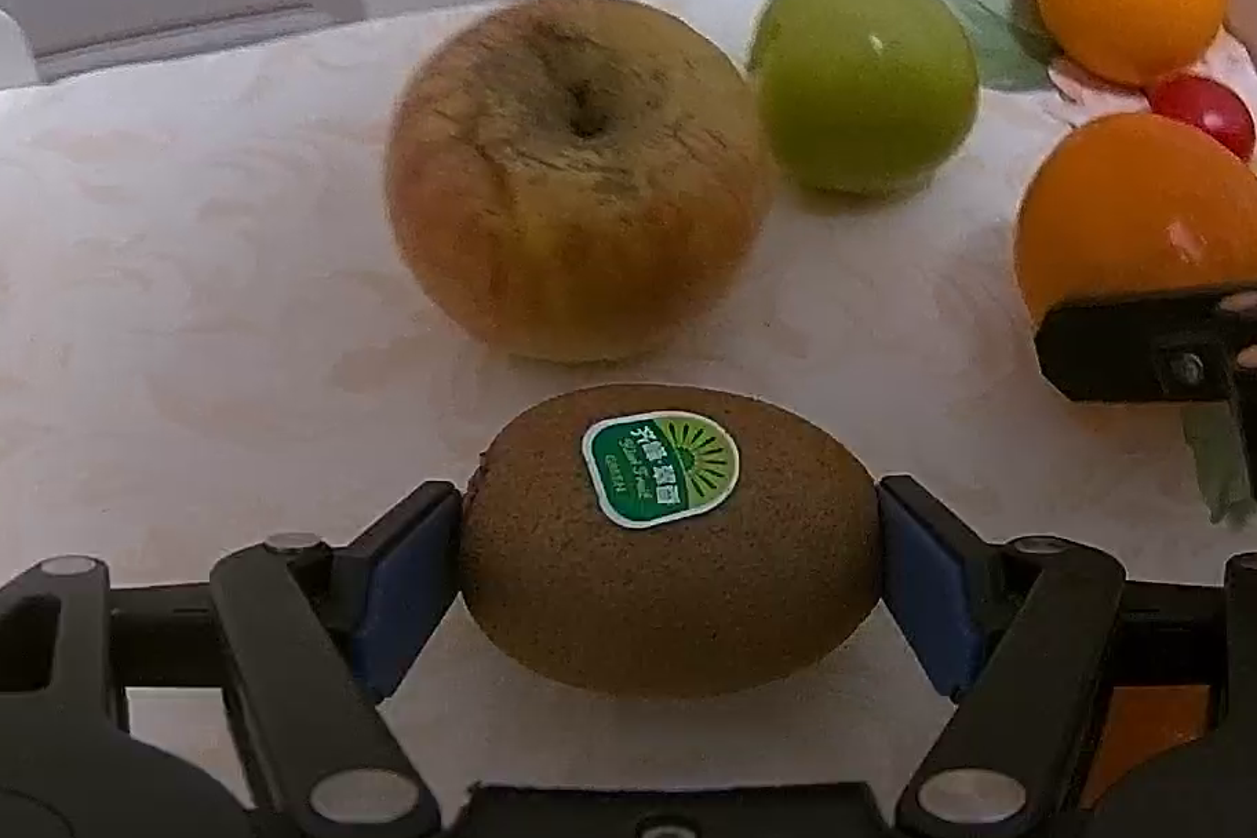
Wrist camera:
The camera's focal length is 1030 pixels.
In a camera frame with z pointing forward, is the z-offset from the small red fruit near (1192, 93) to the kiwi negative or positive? Negative
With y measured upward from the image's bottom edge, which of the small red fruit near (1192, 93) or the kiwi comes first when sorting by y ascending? The kiwi
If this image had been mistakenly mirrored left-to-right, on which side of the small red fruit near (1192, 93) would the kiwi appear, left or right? Right
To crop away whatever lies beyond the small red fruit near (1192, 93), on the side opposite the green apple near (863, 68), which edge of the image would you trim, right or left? Right
